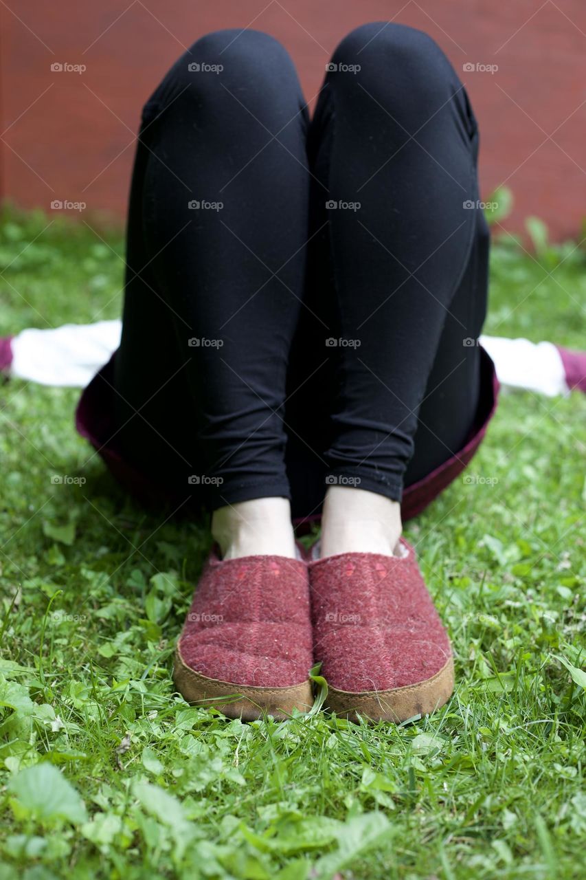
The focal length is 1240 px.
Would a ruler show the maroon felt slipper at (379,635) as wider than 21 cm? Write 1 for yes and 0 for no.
0
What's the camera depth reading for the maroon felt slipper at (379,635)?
Around 92.7 cm
